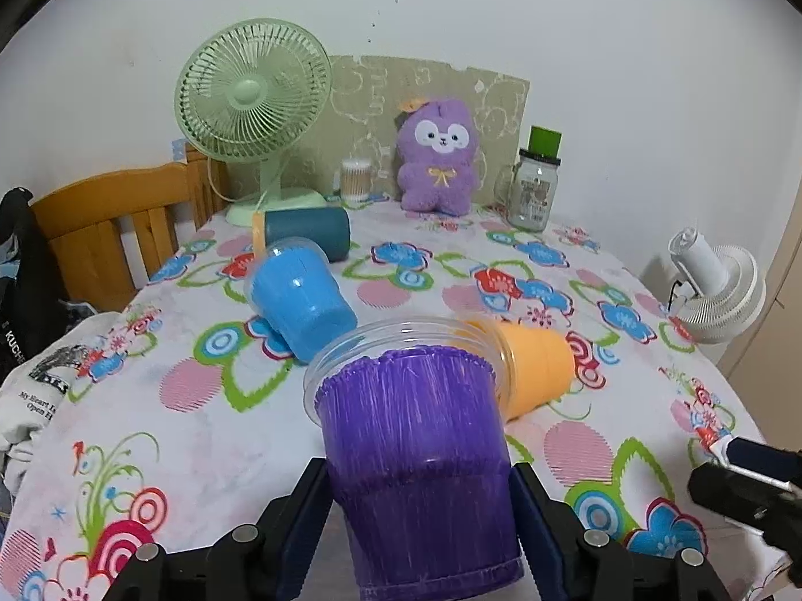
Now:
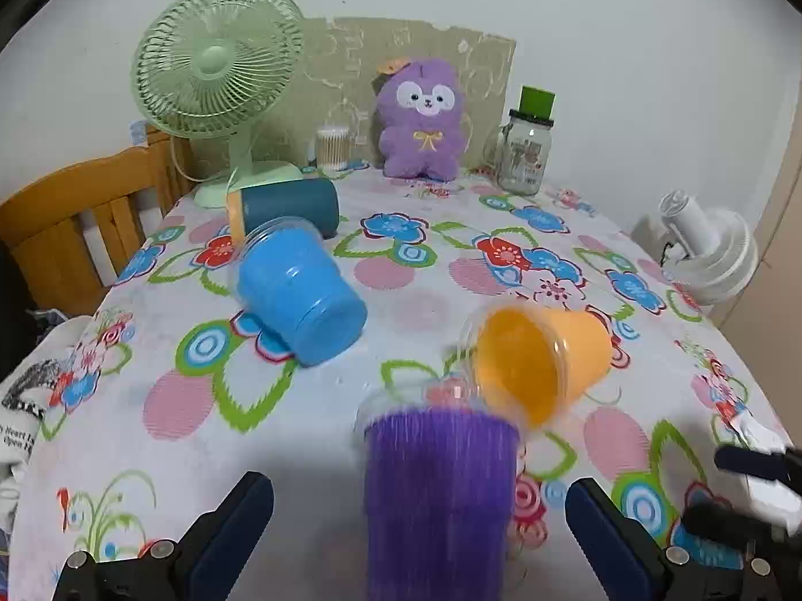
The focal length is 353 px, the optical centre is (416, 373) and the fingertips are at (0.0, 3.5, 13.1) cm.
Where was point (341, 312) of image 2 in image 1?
[334, 320]
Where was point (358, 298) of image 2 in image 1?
[349, 309]
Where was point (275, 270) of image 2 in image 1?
[282, 280]
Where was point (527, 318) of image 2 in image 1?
[482, 326]
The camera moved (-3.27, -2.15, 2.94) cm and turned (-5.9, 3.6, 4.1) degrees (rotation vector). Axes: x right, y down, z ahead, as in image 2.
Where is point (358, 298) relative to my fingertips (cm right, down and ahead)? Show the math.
In image 1: (349, 309)
Lens distortion: small
With the camera's turn undone = (349, 309) rotated by (5.9, -3.6, -4.1) degrees = (318, 275)
Disparity in x = 318 - 358 = -40 px
Pixels from centre = 318 - 416 = -98 px
Depth = (focal length × move right - pixels from centre × move ahead) / disparity = (353 × (-3.27) - (-98) × 2.94) / (-40) = (-1154.31 - (-288.12)) / (-40) = -866.19 / (-40) = 21.7 cm
Right of the camera = (x - centre x) × depth / focal length = (358 - 416) × 21.7 / 353 = -3.6 cm
Down from the camera = (y - centre y) × depth / focal length = (298 - 373) × 21.7 / 353 = -4.6 cm
Offset = (right, down, depth) - fingertips = (-3.6, -4.6, 21.7) - (0.0, 3.5, 13.1) = (-3.6, -8.1, 8.6) cm
Would closing now pinch that exact spot? no
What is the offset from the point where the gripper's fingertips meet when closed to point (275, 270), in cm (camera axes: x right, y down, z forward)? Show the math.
In image 1: (282, 280)
Lens distortion: small
With the camera's turn undone = (282, 280) rotated by (5.9, -3.6, -4.1) degrees = (243, 248)
Disparity in x = 243 - 275 = -32 px
Pixels from centre = 243 - 416 = -173 px
Depth = (focal length × move right - pixels from centre × move ahead) / disparity = (353 × (-3.27) - (-173) × 2.94) / (-32) = (-1154.31 - (-508.62)) / (-32) = -645.69 / (-32) = 20.2 cm
Right of the camera ≈ -8.8 cm
Down from the camera ≈ -6.5 cm
Offset = (right, down, depth) - fingertips = (-8.8, -6.5, 20.2) - (0.0, 3.5, 13.1) = (-8.8, -10.0, 7.1) cm
Would closing now pinch that exact spot? no
